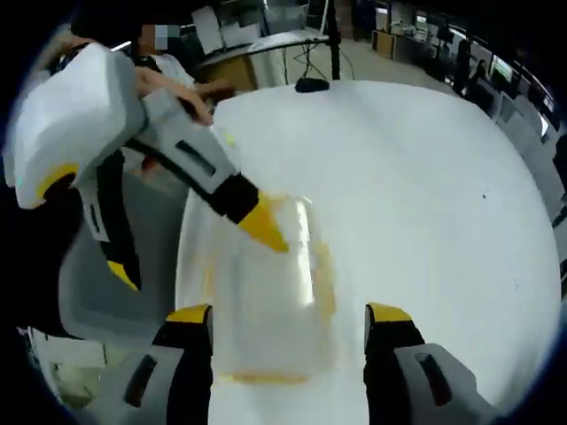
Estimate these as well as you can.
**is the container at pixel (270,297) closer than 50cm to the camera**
Yes

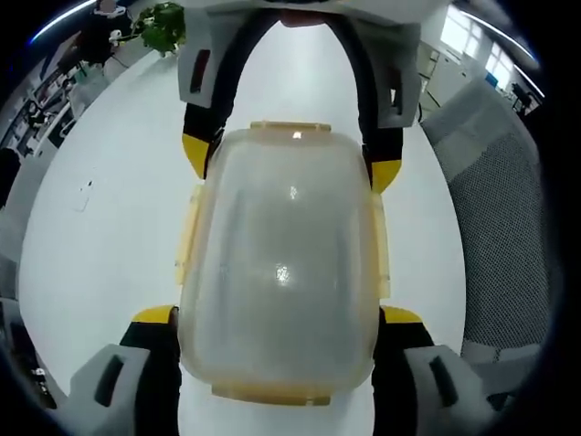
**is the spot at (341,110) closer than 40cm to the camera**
Yes

